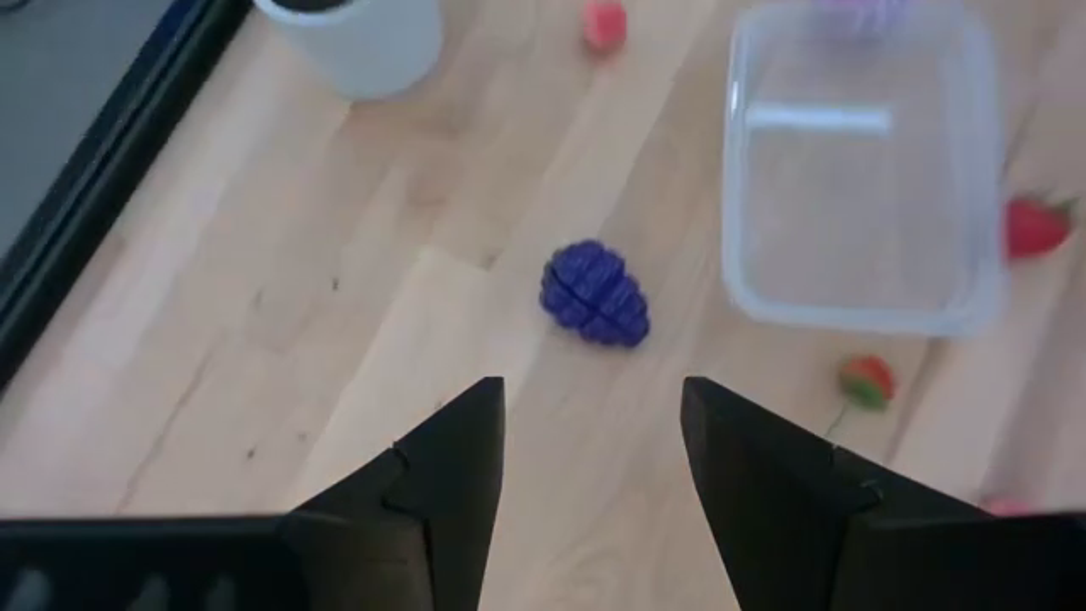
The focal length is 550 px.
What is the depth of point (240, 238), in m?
0.35
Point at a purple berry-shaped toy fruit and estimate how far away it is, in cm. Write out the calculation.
Location: (589, 296)
Edge pixels: (554, 255), (640, 341)
Size in the image = √((640 − 554)² + (341 − 255)²) = 122 px
Physical size ≈ 6.3 cm
Depth = focal length × physical size / size in the image = 550 × 6.3 / 122 = 28.4 cm
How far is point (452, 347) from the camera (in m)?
0.32
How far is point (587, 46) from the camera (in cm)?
34.9
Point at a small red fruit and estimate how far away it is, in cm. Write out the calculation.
Location: (1039, 219)
Edge pixels: (1037, 256), (1042, 196)
Size in the image = √((1042 − 1037)² + (256 − 196)²) = 60 px
Physical size ≈ 2.9 cm
Depth = focal length × physical size / size in the image = 550 × 2.9 / 60 = 26.6 cm
